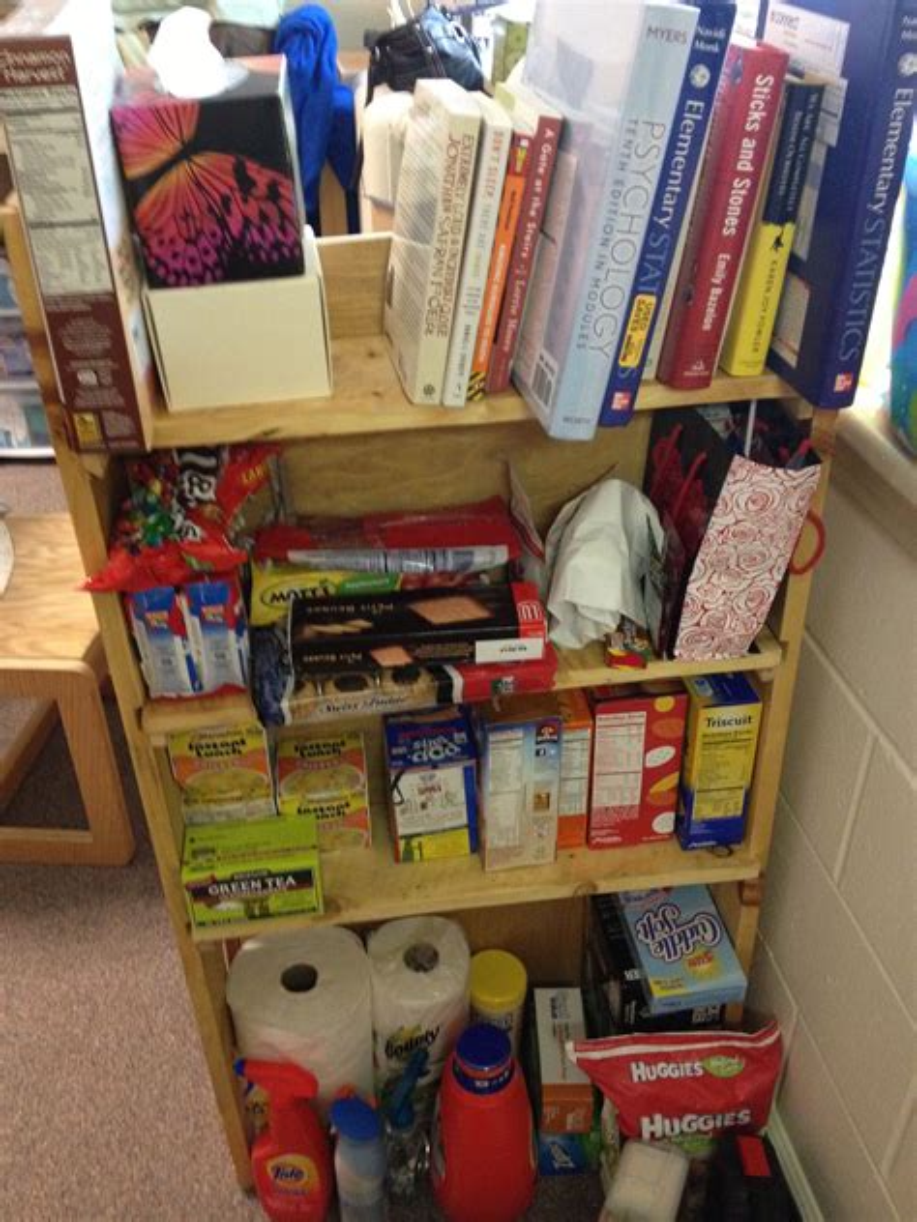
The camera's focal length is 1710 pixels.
Check whether the butterfly print box at (211,178) measures more than 0.07 meters from side to side. Write 1 for yes and 0 for no.
1
The yellow book cover at (770,236), length end to end? Give it in meters. Roughly is fine. Digits only.
0.2
Report the longest visible dimension of the hardcover book at (724,209). Give it in meters. Roughly is fine. Digits only.
0.3
